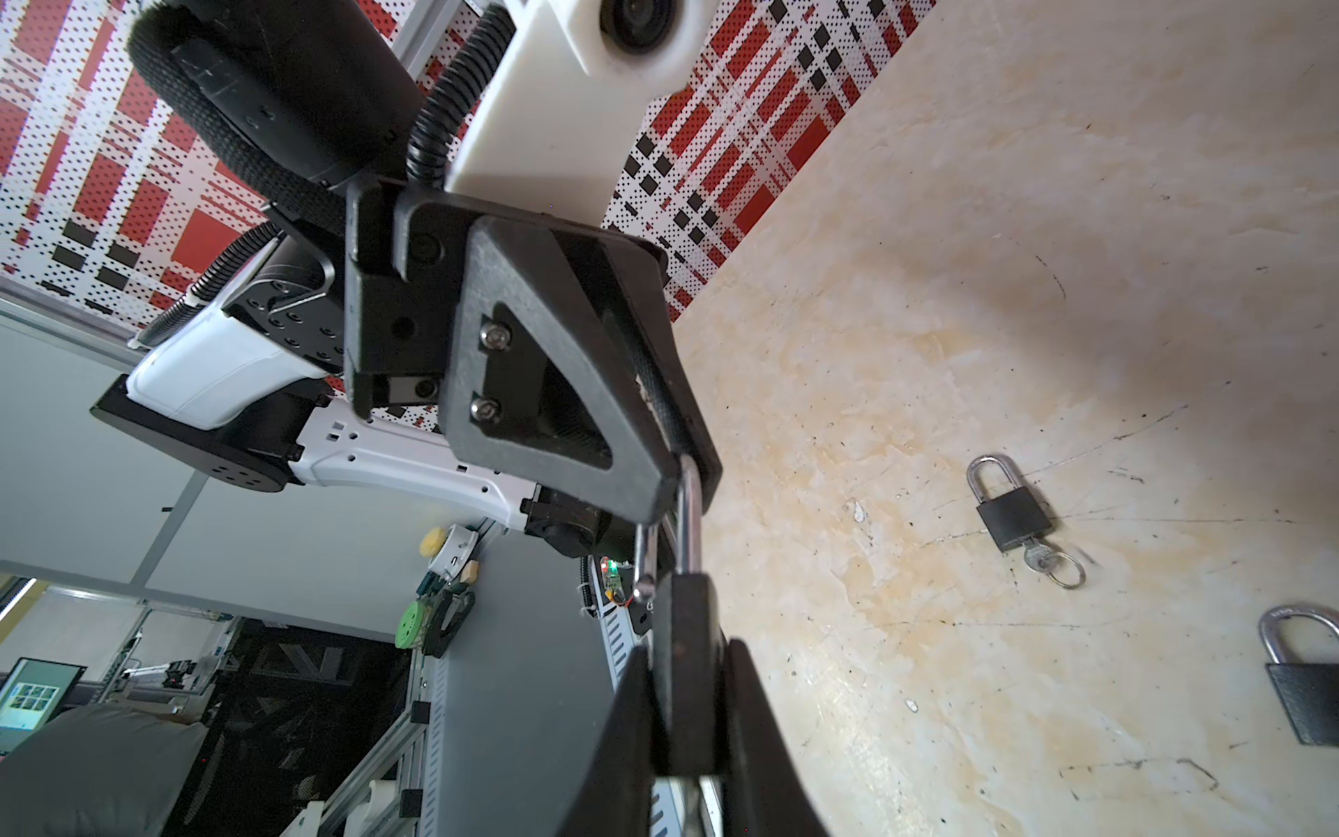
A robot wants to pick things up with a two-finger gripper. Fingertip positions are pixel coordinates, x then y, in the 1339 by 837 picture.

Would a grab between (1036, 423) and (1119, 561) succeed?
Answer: No

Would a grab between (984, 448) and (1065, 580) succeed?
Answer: Yes

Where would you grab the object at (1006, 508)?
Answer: [[968, 527], [1057, 495]]

